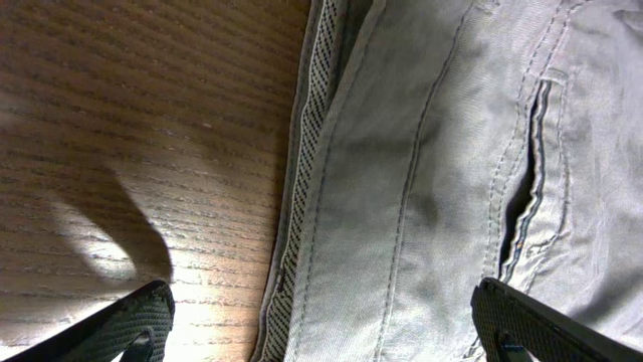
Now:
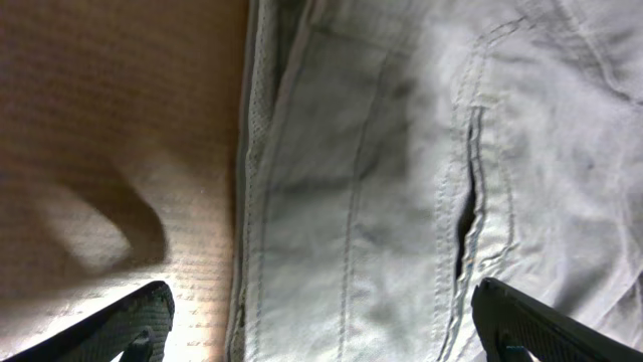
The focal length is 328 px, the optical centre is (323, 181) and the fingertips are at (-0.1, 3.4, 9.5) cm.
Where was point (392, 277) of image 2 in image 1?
[441, 253]
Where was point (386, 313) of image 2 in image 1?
[431, 290]
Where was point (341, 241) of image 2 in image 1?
[395, 209]
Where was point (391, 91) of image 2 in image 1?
[465, 50]
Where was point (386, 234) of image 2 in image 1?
[439, 208]
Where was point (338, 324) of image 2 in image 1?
[384, 296]
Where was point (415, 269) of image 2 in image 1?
[464, 248]
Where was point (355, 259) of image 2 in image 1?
[406, 231]
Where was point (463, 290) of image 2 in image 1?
[508, 275]
